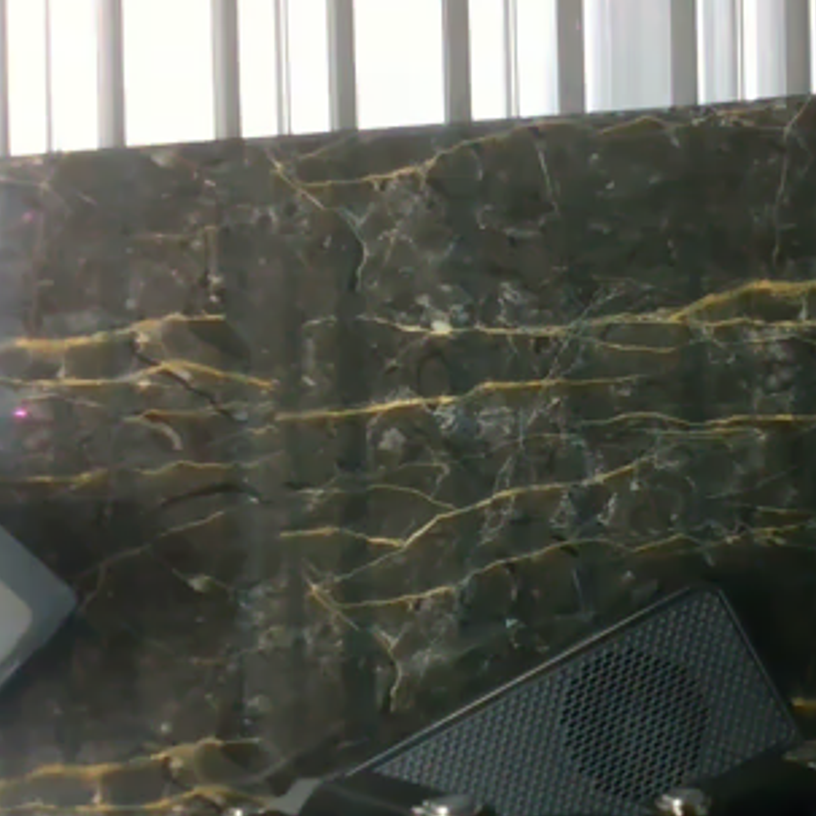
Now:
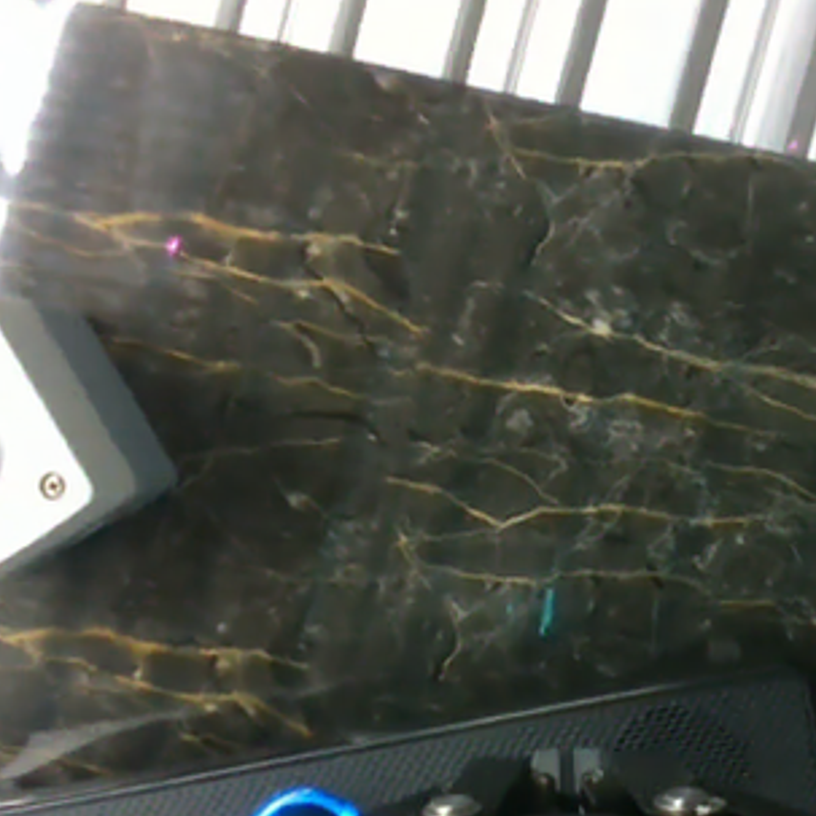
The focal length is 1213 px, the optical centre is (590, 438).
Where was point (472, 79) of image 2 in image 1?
[246, 131]
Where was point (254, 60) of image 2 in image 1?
[32, 176]
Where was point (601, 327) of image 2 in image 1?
[441, 327]
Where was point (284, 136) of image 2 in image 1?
[81, 239]
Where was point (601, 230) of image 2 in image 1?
[413, 236]
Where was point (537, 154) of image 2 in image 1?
[330, 183]
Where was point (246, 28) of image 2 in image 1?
[16, 148]
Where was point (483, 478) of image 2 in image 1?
[373, 504]
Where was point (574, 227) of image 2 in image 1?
[387, 241]
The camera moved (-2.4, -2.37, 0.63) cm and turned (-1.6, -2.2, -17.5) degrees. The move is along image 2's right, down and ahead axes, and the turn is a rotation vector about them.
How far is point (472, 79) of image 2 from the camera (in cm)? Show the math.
In image 1: (246, 131)
Lens distortion: small
With the camera's turn undone = (246, 131) rotated by (1.6, 2.2, 17.5) degrees = (405, 15)
Parallax in x = 405 - 472 = -67 px
Pixels from centre = 405 - 590 = -185 px
Depth = (focal length * move right - pixels from centre * move ahead) / parallax = (1213 * (-2.4) - (-185) * 0.63) / (-67) = (-2911.2 - (-116.55)) / (-67) = -2794.65 / (-67) = 41.7 cm
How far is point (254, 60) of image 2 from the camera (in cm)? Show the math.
In image 1: (32, 176)
Lens distortion: small
With the camera's turn undone = (32, 176) rotated by (1.6, 2.2, 17.5) degrees = (191, -3)
Parallax in x = 191 - 254 = -63 px
Pixels from centre = 191 - 590 = -399 px
Depth = (focal length * move right - pixels from centre * move ahead) / parallax = (1213 * (-2.4) - (-399) * 0.63) / (-63) = (-2911.2 - (-251.37)) / (-63) = -2659.83 / (-63) = 42.2 cm
